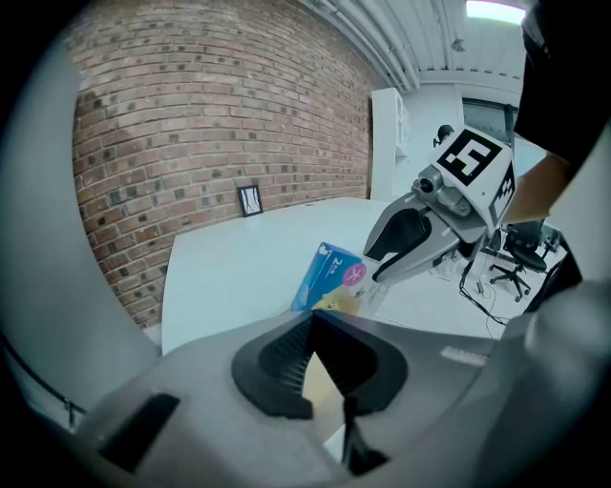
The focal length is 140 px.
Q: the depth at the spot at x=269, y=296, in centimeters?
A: Somewhere near 22.6 centimeters.
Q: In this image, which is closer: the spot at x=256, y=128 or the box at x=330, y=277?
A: It looks like the box at x=330, y=277 is nearer.
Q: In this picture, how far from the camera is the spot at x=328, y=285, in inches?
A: Estimated at 5.5 inches.
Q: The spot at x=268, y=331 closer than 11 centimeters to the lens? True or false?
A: True.
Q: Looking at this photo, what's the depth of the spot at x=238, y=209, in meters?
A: 0.677 meters or so.
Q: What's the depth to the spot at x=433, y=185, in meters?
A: 0.119 meters from the camera.
